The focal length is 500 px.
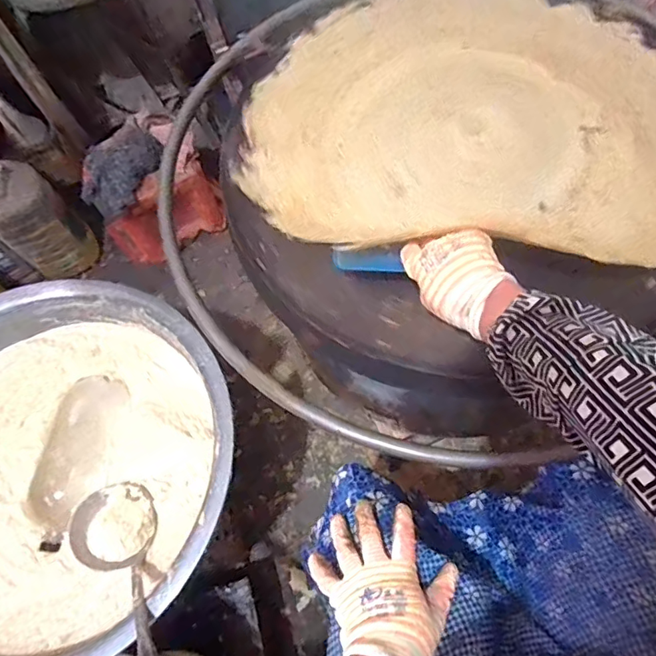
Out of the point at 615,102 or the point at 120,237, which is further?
the point at 120,237

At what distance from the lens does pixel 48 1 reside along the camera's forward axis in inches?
40.79

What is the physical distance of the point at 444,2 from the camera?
755 millimetres

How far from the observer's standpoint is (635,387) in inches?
12.02

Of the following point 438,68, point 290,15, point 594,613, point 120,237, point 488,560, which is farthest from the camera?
point 120,237

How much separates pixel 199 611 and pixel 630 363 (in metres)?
0.76

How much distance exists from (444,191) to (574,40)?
12.98 inches

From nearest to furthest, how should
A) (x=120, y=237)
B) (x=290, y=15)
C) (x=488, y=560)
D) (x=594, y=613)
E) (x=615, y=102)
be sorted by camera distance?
(x=594, y=613) < (x=488, y=560) < (x=615, y=102) < (x=290, y=15) < (x=120, y=237)

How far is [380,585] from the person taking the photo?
0.45 meters

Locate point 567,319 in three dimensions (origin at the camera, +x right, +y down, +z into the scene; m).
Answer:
(0.190, -0.006, 0.379)

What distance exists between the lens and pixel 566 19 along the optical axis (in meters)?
0.73

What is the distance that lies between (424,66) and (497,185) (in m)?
0.23

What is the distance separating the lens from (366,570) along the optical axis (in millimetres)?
470

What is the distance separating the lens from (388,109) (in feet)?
2.30

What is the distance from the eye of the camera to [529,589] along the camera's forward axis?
1.683 feet

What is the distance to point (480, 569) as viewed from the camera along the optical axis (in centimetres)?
57.8

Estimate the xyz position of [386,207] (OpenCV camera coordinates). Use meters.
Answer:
(0.075, -0.147, 0.621)

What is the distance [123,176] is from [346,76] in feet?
1.99

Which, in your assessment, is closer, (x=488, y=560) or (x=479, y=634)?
(x=479, y=634)

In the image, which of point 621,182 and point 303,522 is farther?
point 303,522

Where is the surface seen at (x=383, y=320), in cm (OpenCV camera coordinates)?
(6.4, -0.7, 55.5)

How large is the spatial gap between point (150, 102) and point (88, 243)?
16.39 inches

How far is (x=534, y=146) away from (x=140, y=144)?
2.764 ft
